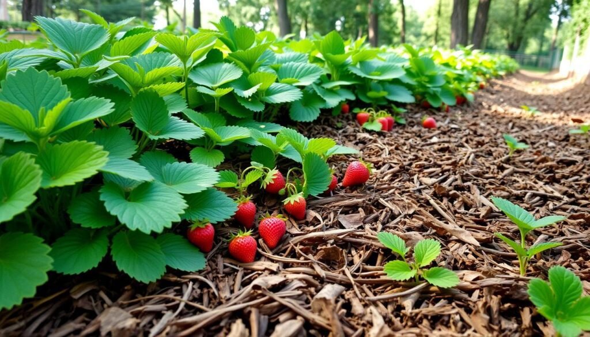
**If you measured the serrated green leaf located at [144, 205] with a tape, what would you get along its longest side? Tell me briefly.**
Probably 8.0 cm.

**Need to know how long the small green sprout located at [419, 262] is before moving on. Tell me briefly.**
Around 9.6 cm long.

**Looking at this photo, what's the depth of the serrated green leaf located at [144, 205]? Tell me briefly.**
46.9 cm from the camera.

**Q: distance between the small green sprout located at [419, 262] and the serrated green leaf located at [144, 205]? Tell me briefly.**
Looks like 28.5 cm.

